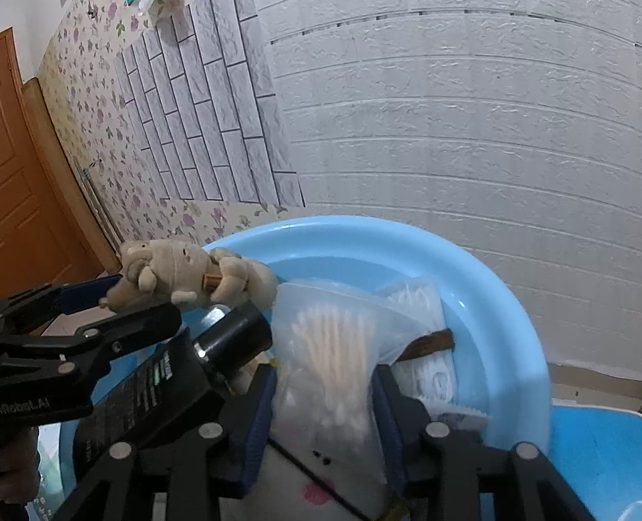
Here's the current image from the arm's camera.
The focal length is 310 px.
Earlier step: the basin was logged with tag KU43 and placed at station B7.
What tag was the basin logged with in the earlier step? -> The basin was logged with tag KU43.
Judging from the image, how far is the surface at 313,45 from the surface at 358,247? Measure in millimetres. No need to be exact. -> 485
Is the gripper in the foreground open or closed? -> The gripper is open, with its two jaws apart.
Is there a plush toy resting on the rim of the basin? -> Yes, a beige plush toy is resting on the rim.
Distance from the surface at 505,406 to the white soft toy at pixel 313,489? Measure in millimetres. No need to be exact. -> 82
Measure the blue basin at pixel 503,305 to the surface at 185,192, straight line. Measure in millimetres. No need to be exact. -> 1009
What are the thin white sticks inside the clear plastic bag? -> Cotton swabs
